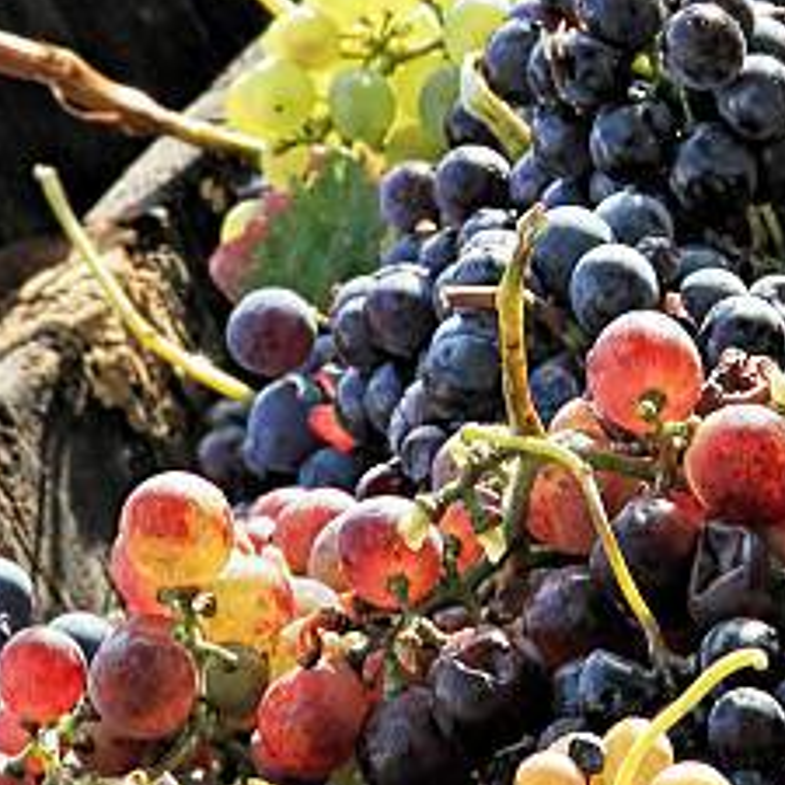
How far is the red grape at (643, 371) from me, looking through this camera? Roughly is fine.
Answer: Roughly 80 cm
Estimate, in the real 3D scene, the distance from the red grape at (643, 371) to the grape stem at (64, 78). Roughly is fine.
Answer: Roughly 21 cm
